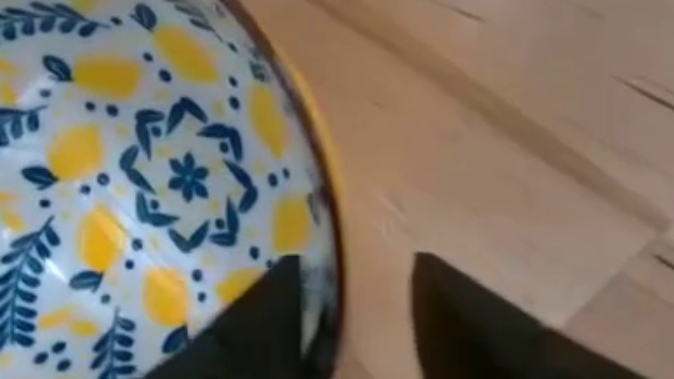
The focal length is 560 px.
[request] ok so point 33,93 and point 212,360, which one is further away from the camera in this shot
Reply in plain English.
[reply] Point 33,93 is more distant.
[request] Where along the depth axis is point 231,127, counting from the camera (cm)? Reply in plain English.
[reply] Roughly 13.9 centimetres.
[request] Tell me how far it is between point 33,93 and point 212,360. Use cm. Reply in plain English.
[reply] Looks like 10.9 centimetres.
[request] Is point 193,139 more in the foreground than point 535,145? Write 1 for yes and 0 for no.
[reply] 0
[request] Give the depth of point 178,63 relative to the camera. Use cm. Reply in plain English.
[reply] Point 178,63 sits about 13.6 centimetres away.
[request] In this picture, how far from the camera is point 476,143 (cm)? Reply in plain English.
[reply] The depth is 12.7 centimetres.
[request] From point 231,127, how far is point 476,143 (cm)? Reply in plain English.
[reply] Best guess: 5.9 centimetres.
